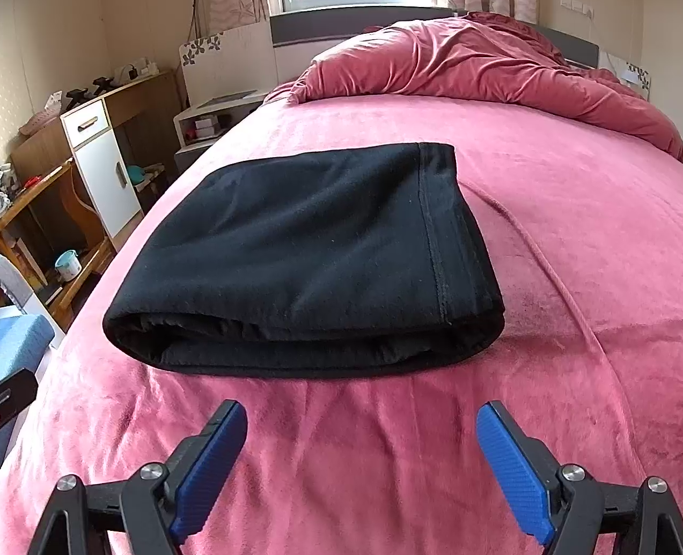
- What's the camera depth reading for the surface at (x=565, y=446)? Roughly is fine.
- The z-distance from the camera to the surface at (x=565, y=446) is 16cm.
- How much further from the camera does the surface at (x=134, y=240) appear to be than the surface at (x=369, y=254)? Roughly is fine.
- The range offset of the surface at (x=134, y=240) beyond the surface at (x=369, y=254) is 21cm.
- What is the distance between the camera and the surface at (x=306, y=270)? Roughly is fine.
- The distance from the camera to the surface at (x=306, y=270) is 21cm.
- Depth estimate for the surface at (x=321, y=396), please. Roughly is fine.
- The surface at (x=321, y=396) sits 22cm from the camera.
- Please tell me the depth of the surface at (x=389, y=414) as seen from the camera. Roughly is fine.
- The surface at (x=389, y=414) appears at a camera distance of 20cm.
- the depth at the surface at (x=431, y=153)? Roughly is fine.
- The camera's distance to the surface at (x=431, y=153) comes out to 28cm.
